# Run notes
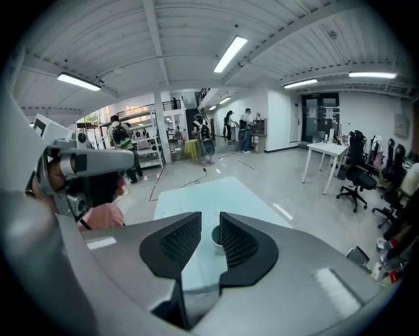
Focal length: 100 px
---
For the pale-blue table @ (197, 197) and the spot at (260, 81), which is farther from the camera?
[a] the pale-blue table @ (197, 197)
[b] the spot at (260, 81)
b
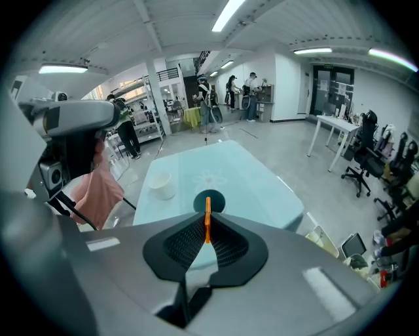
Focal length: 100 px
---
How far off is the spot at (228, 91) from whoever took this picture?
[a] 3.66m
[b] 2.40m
a
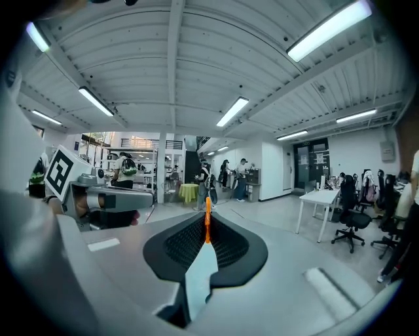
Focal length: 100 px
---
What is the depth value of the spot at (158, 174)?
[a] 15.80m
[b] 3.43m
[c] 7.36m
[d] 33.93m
b
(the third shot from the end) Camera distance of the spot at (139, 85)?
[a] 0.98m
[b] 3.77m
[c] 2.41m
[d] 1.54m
c
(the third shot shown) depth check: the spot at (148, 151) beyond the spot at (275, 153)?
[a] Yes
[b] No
b
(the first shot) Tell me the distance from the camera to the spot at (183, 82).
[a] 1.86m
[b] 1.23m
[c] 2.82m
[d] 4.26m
c
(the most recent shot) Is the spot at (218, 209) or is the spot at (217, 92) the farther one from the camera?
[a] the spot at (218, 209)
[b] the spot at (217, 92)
a
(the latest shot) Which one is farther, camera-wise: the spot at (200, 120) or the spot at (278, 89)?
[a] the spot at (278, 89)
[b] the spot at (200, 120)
b
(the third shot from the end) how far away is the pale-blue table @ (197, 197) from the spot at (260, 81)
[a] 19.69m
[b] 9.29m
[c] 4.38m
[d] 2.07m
c
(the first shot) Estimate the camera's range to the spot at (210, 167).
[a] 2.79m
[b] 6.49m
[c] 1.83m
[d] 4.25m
a
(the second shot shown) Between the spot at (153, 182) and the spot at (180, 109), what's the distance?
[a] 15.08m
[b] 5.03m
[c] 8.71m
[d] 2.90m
b
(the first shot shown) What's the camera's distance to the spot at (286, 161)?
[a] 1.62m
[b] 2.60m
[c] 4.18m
b
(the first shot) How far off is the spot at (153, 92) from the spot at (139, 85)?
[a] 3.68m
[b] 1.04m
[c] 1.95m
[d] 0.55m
d
